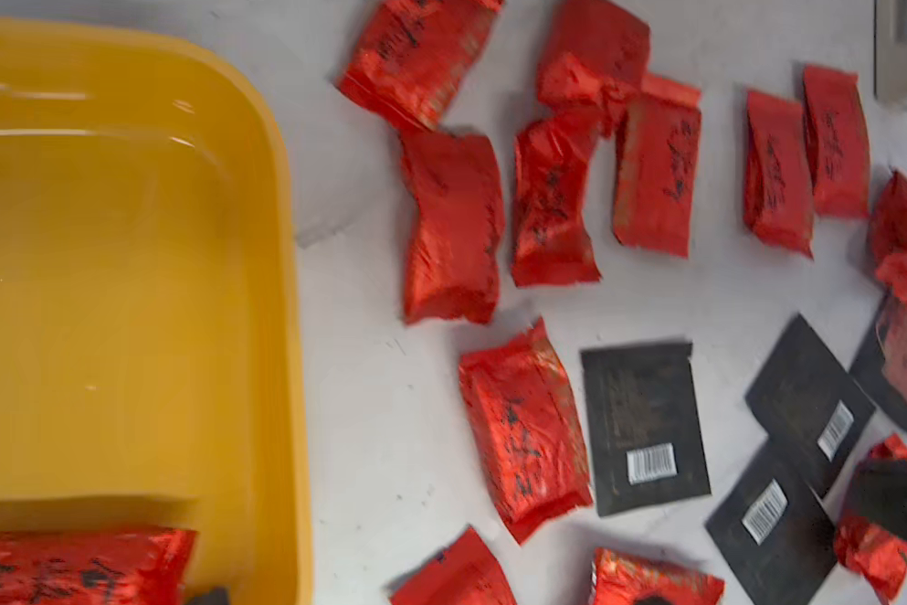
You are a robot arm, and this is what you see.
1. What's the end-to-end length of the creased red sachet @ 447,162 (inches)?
Lengthwise, the creased red sachet @ 447,162 comes in at around 3.6 inches.
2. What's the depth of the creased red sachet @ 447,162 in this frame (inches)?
The depth of the creased red sachet @ 447,162 is 12.5 inches.
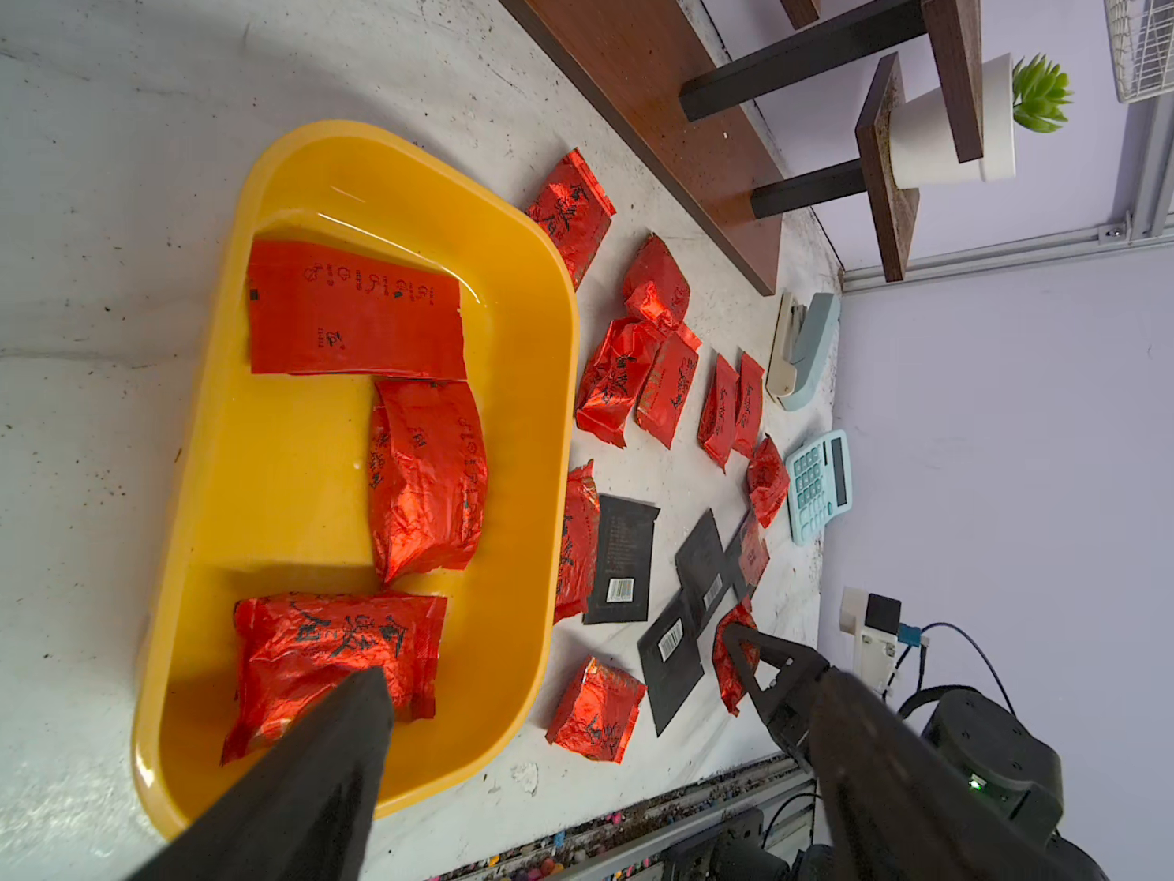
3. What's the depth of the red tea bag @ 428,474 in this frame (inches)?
The depth of the red tea bag @ 428,474 is 10.4 inches.
